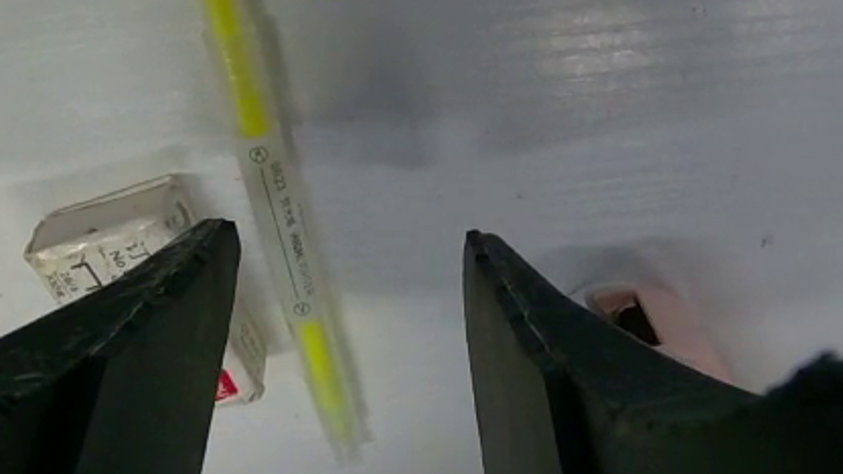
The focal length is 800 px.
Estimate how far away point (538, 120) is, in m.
0.163
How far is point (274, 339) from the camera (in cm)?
19.0
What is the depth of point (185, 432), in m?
0.116
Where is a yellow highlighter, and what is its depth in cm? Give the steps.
Position in the image: (270, 177)
Endpoints: (244, 183), (296, 168)
Apparent span = sqrt((296 - 244)^2 + (183 - 168)^2) = 54 px
Physical span: about 1.2 cm
Depth = focal length * physical span / apparent span = 800 * 1.2 / 54 = 17.8 cm
